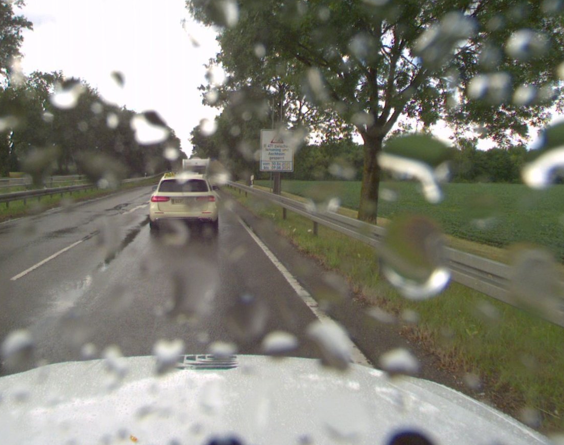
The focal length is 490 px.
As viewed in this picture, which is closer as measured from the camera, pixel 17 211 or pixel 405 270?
pixel 405 270

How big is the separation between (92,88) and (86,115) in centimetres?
464

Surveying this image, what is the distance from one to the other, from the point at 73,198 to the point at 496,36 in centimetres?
2148

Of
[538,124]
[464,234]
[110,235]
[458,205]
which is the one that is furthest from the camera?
[458,205]

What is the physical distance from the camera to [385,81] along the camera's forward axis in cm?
2209

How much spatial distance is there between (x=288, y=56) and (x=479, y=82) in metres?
4.50

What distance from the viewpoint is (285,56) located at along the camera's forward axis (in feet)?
40.7

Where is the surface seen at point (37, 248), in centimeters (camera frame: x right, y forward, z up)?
(-498, 937, -56)

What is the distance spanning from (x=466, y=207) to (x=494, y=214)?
7.38 m

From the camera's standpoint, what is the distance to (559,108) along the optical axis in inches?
573

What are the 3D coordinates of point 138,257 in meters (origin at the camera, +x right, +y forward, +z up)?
(-2.60, 8.56, -0.63)

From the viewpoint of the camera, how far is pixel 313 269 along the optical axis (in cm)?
775

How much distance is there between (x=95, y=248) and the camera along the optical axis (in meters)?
9.47

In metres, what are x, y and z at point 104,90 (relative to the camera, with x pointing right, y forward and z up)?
(-23.34, 59.82, 16.90)

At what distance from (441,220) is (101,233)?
20.6 m

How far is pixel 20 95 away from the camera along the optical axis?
51.8m

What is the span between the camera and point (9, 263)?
7.74m

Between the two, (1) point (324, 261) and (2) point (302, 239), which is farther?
(2) point (302, 239)

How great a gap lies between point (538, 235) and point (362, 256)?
53.7ft

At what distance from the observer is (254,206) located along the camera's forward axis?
1948 cm

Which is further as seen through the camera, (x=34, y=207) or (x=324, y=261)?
(x=34, y=207)

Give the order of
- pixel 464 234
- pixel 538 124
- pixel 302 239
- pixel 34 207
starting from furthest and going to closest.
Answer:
pixel 464 234
pixel 34 207
pixel 538 124
pixel 302 239

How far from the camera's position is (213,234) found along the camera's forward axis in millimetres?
12074
